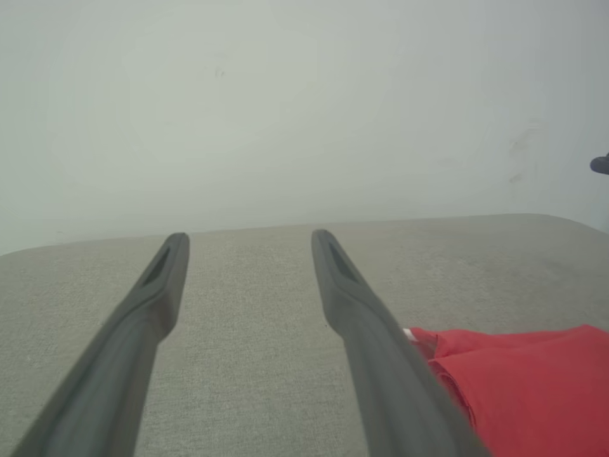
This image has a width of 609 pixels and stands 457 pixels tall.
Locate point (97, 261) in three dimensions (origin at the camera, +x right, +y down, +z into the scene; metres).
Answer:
(-0.291, 0.047, 0.406)

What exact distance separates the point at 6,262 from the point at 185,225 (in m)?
0.332

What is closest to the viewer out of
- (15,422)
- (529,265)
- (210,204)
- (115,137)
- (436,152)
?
(15,422)

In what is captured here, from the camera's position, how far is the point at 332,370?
0.901 feet

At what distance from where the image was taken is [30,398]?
219mm

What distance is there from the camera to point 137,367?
63mm

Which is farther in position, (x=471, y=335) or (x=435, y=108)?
(x=435, y=108)

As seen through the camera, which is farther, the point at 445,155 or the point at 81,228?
the point at 445,155

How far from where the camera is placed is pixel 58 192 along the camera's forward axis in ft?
1.911

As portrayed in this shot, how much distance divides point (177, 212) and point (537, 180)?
0.933 m

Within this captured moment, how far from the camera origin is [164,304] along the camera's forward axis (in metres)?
0.077

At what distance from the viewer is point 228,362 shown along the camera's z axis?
0.886ft

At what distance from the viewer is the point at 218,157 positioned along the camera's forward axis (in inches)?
25.08

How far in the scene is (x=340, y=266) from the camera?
0.089 m

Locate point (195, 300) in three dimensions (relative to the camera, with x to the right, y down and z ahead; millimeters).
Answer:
(-122, 80, 338)

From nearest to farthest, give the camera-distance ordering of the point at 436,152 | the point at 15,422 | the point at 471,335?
the point at 15,422, the point at 471,335, the point at 436,152

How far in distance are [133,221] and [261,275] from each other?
423mm

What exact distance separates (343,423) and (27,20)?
0.740 metres

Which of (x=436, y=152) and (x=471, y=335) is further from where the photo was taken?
(x=436, y=152)

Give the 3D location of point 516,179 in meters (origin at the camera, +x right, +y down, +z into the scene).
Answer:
(0.552, -0.128, 0.870)

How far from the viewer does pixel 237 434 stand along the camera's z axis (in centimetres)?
22.1

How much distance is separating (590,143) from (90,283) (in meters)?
1.186

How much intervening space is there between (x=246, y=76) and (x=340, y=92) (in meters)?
0.196
